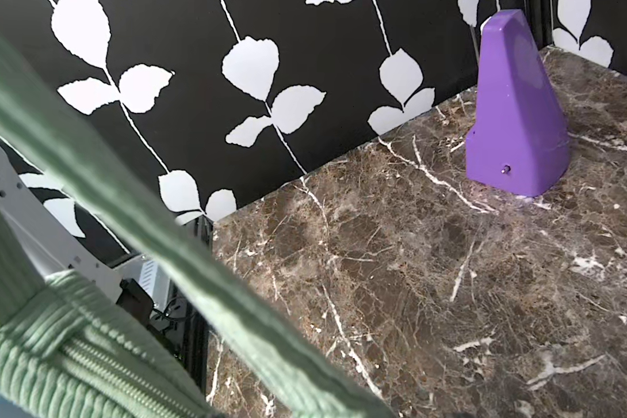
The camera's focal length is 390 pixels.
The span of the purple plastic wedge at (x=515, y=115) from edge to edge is 10 cm.
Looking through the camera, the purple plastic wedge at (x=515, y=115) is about 44 cm away.
